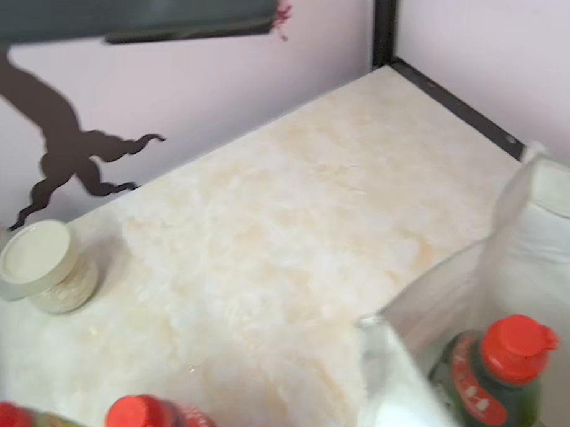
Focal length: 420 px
Which one is closer to the lens, the red cap seen at column 518, row 349 or the spot at pixel column 505, row 145, in this image?
a) the red cap seen at column 518, row 349
b) the spot at pixel column 505, row 145
a) the red cap seen at column 518, row 349
Work out how far the spot at pixel column 435, row 201 is from the camera's viewpoint.
a) 22cm
b) 34cm
c) 52cm
c) 52cm
Say which is more distant from the camera: the spot at pixel column 218, row 302 or the spot at pixel column 516, row 373.
a) the spot at pixel column 516, row 373
b) the spot at pixel column 218, row 302
b) the spot at pixel column 218, row 302
How far off is the spot at pixel column 361, row 103 from whoever took this picture?
a) 32cm
b) 15cm
c) 139cm
d) 66cm
d) 66cm
Please report the distance between the lens and the spot at pixel column 442, row 33.
a) 34cm
b) 64cm
b) 64cm
